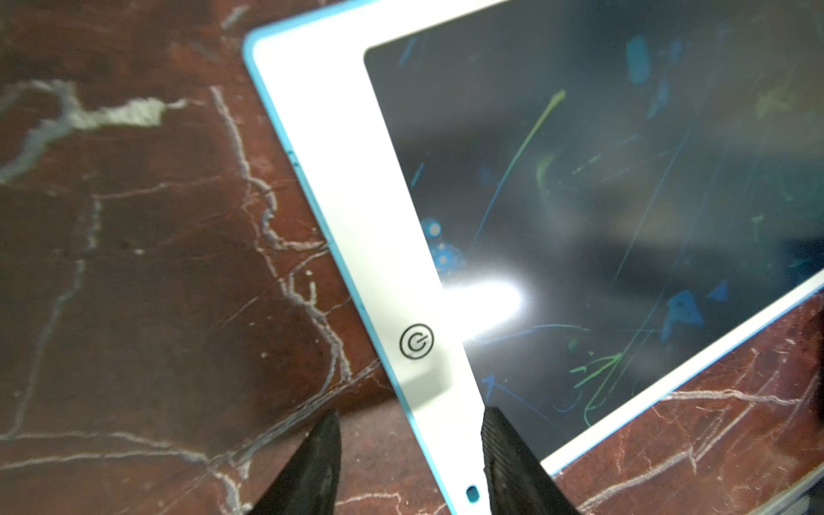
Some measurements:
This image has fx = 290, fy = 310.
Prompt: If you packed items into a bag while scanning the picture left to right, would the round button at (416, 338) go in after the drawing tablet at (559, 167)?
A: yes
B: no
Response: B

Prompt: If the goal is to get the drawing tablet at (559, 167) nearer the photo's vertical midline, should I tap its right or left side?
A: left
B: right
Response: B

